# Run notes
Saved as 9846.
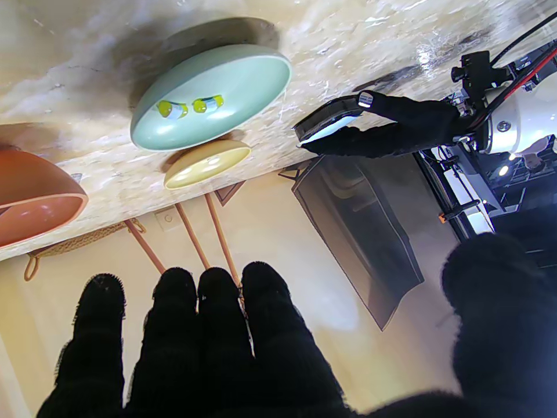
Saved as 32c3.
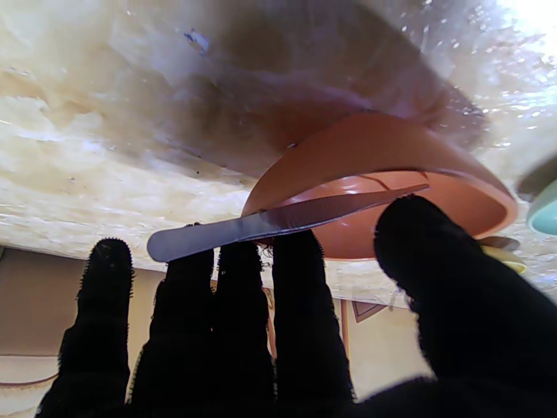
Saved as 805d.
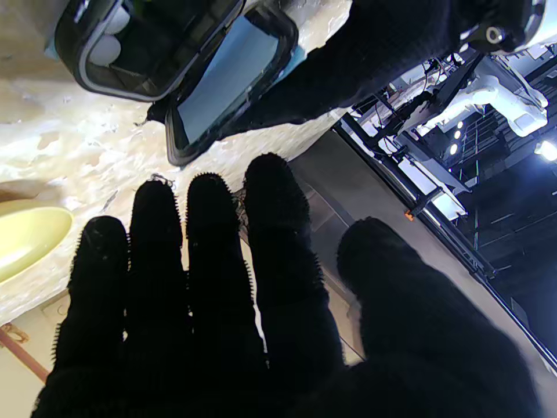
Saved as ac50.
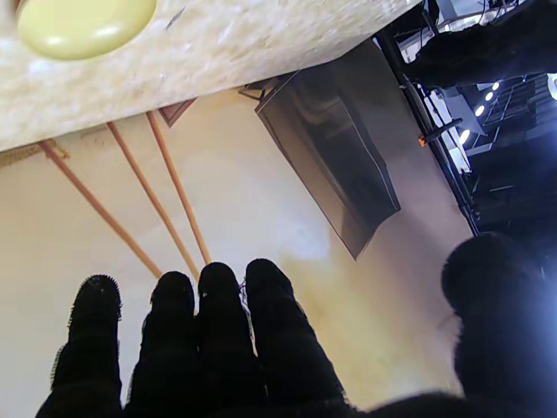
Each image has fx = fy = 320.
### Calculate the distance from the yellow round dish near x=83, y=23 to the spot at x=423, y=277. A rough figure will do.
84 cm

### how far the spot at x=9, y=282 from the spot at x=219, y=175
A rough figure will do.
34 cm

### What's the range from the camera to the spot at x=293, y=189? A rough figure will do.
66 cm

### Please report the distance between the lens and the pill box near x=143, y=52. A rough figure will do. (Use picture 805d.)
13 cm

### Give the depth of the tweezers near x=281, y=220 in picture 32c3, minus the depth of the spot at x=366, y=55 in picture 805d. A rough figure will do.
-6 cm

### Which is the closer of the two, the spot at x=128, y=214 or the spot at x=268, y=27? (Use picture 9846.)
the spot at x=268, y=27

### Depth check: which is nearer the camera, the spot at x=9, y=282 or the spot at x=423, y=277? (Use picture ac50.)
the spot at x=9, y=282

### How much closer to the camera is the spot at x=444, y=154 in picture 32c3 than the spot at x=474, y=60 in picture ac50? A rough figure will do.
19 cm

